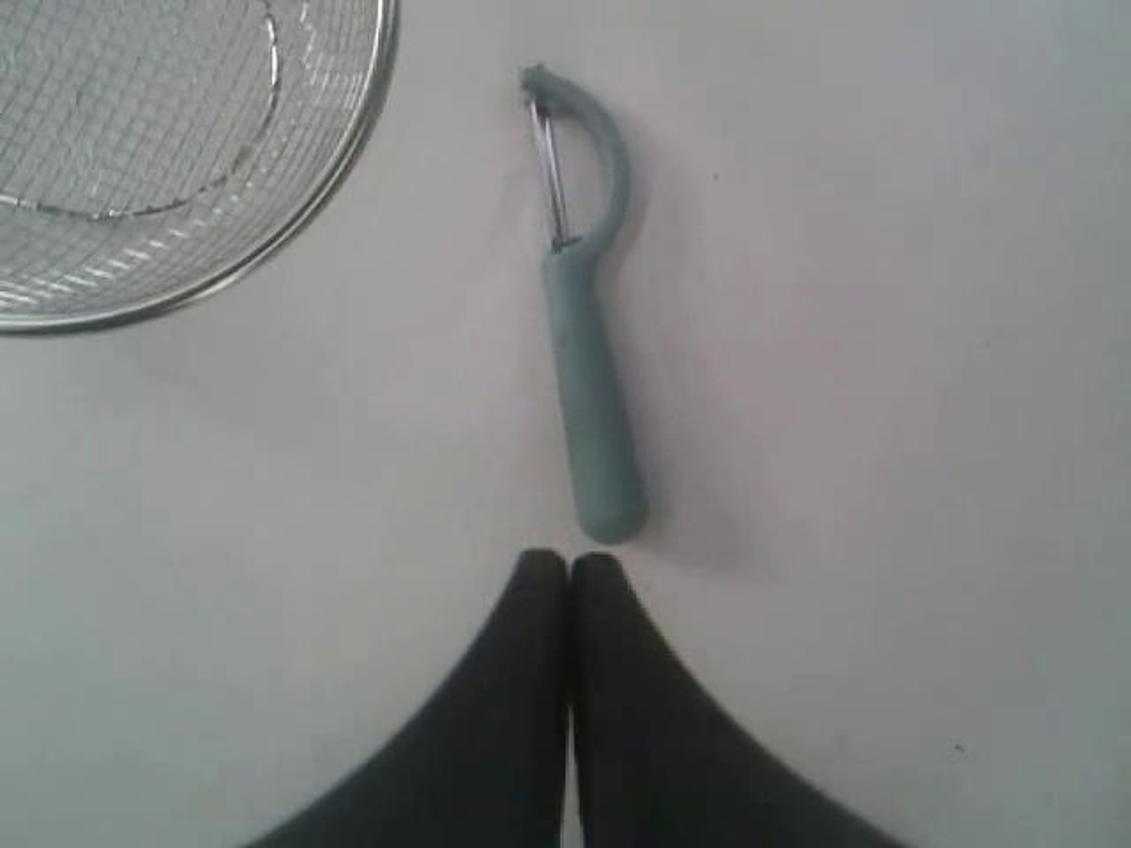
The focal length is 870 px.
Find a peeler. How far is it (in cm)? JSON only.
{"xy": [610, 499], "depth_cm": 27.7}
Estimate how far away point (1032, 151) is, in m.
0.303
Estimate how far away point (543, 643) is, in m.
0.091
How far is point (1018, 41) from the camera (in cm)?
30.4
